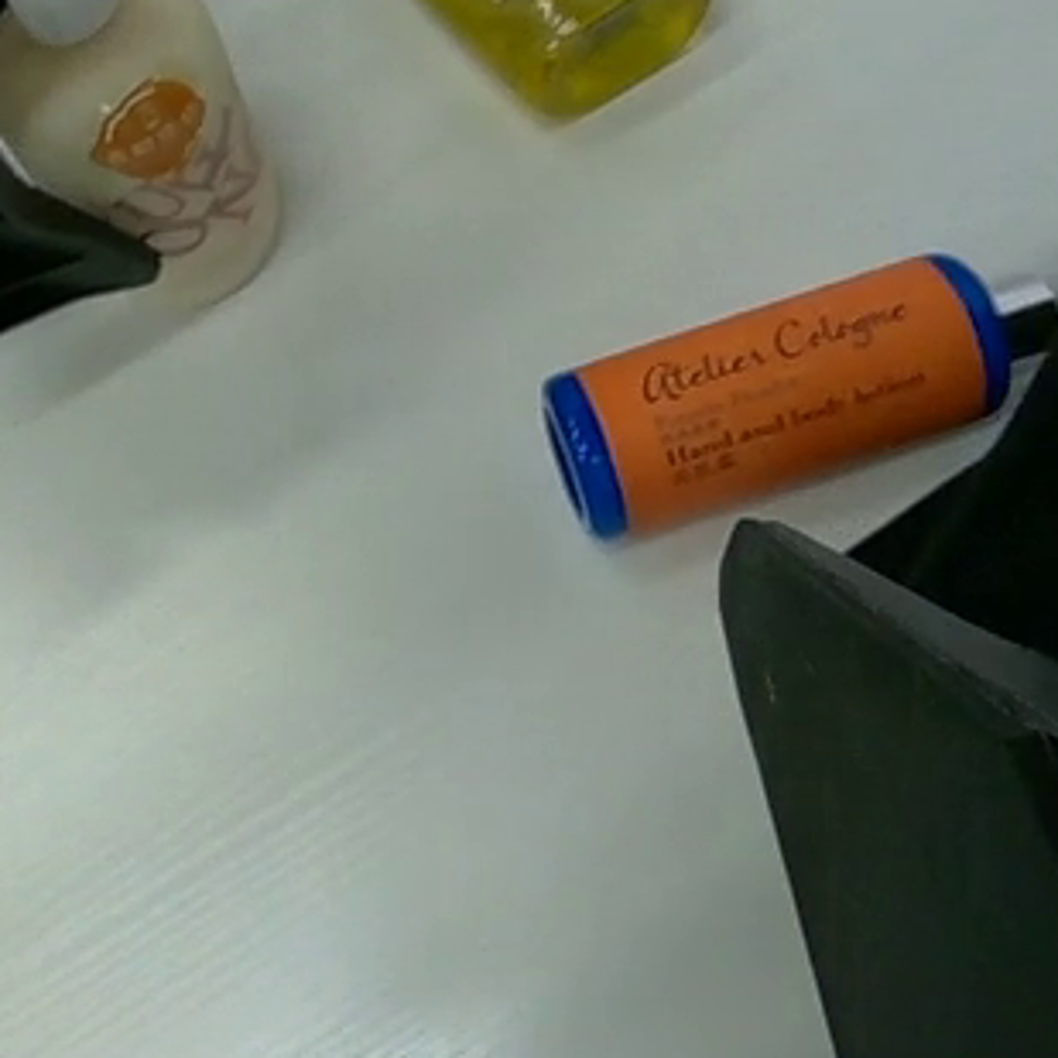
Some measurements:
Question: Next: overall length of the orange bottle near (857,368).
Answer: Around 16.1 centimetres

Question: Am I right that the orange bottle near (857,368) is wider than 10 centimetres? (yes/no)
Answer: No

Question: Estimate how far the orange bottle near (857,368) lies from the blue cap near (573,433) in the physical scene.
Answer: Around 8.7 centimetres

